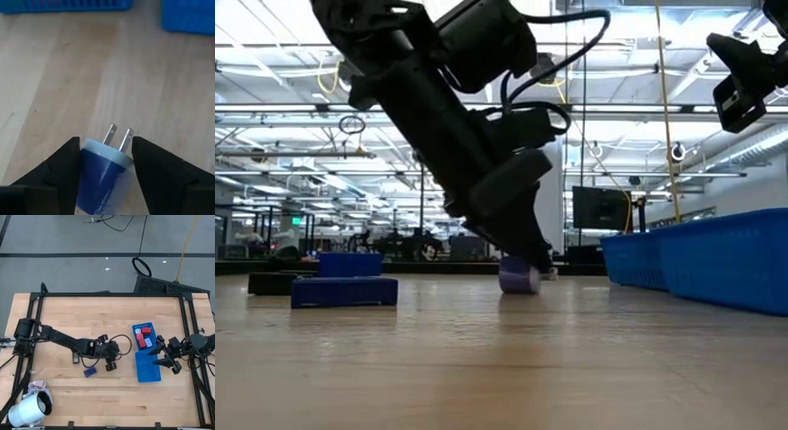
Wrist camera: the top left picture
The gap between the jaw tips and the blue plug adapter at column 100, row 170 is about 1.8 cm.
